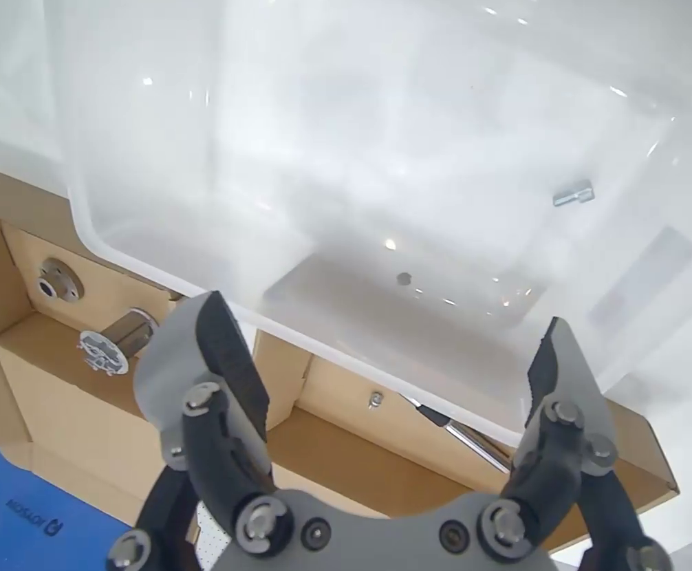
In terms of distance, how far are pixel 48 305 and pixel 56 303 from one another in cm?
2.1

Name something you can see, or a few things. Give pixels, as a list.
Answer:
- clear bin (140, 148)

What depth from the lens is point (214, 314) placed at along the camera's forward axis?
114mm

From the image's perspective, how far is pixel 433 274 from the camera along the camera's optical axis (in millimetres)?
248

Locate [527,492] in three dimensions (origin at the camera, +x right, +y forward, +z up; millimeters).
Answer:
(37, 61, -42)

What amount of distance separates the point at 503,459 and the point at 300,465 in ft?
0.679

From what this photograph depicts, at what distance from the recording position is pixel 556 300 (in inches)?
8.91

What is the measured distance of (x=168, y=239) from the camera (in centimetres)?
22.4

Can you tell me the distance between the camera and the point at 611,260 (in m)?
0.201

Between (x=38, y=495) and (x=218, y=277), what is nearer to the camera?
(x=218, y=277)

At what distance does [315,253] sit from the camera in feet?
0.873

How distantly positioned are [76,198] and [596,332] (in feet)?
1.155

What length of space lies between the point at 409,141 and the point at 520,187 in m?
0.075

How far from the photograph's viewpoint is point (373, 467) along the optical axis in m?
0.339

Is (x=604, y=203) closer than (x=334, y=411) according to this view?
Yes

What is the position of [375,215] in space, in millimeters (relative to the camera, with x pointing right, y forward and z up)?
(22, 240, 50)

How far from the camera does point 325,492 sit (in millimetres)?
315

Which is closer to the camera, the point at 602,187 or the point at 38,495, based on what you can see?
the point at 602,187
